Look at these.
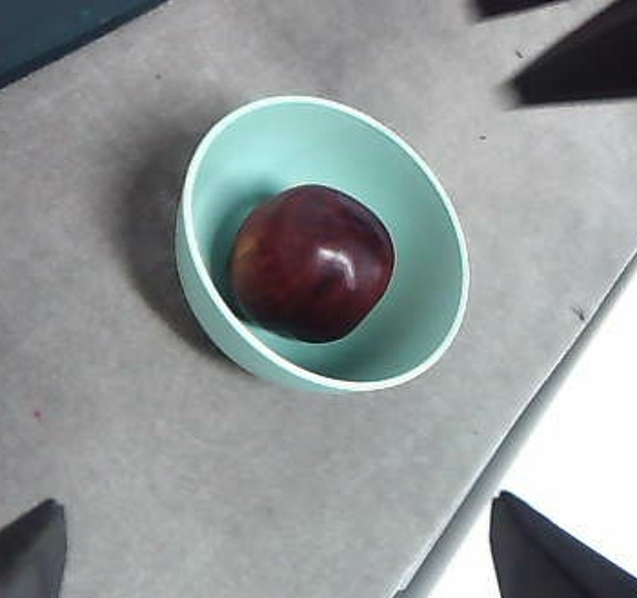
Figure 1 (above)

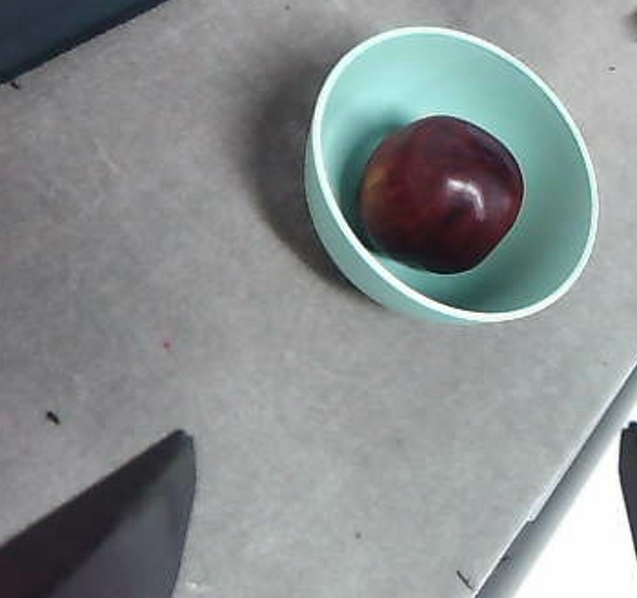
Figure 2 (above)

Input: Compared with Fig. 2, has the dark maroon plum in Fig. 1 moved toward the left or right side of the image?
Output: Left
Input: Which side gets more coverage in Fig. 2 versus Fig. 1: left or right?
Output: Left
